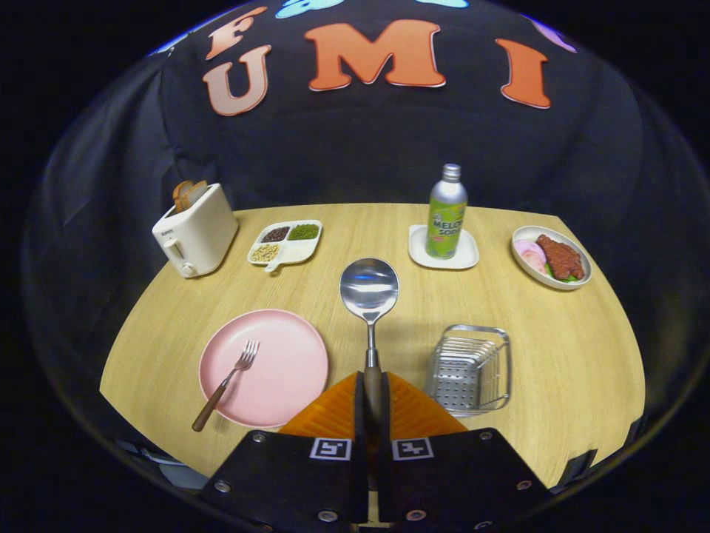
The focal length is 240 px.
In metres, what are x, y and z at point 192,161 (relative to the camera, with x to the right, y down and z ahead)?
(-0.678, -0.500, 0.740)

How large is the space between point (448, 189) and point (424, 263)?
16.4 centimetres

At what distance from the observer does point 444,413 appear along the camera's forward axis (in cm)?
8.3

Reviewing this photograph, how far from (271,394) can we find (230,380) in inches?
2.91

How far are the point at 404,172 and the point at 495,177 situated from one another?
264mm

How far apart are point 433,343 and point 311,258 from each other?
31.0 cm

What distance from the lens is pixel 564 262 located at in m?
0.351

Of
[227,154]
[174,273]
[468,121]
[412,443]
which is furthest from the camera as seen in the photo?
[227,154]

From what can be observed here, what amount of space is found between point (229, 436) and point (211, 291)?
1.119ft

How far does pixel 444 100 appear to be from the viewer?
431 millimetres

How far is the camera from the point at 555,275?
35.1 centimetres

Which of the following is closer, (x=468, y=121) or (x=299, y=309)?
(x=299, y=309)

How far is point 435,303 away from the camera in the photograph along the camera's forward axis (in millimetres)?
368

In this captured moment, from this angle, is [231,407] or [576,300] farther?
[576,300]

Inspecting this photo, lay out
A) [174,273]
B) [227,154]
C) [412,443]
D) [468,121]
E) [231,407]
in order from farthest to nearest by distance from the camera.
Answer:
[227,154]
[174,273]
[468,121]
[231,407]
[412,443]

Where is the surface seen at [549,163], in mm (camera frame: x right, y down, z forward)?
(542, -348, 458)

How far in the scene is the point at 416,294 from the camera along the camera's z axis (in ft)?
1.275

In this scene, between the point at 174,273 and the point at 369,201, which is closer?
the point at 174,273

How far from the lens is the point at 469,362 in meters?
0.270

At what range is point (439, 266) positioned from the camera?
424 mm

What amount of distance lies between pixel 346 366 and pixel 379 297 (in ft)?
0.640

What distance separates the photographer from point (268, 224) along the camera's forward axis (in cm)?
64.5

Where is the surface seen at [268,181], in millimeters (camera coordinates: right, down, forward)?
(-310, -343, 771)
